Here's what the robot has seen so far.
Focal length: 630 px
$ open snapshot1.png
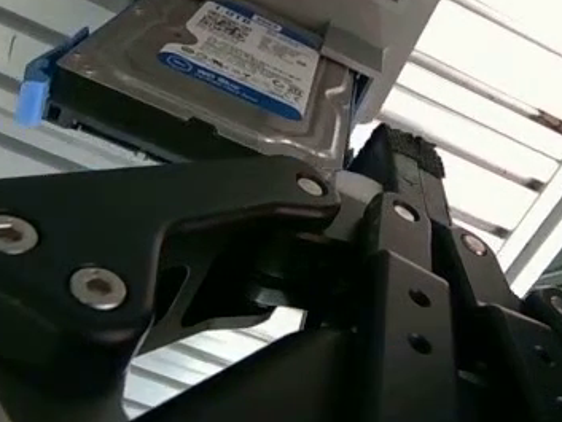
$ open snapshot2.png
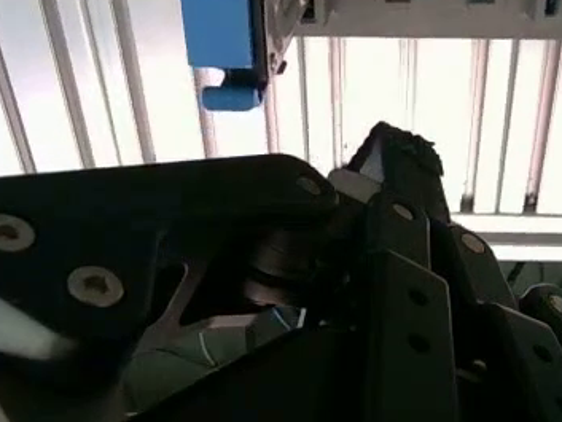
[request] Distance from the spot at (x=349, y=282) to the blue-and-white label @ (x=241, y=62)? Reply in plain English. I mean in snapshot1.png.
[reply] 17.8 centimetres
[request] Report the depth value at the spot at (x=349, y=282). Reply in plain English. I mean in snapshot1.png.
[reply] 10.8 centimetres or so.
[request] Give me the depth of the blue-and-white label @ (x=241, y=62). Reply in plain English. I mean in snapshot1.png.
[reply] Looks like 26.7 centimetres.
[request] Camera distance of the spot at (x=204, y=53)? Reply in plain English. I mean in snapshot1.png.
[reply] Maybe 25.9 centimetres.
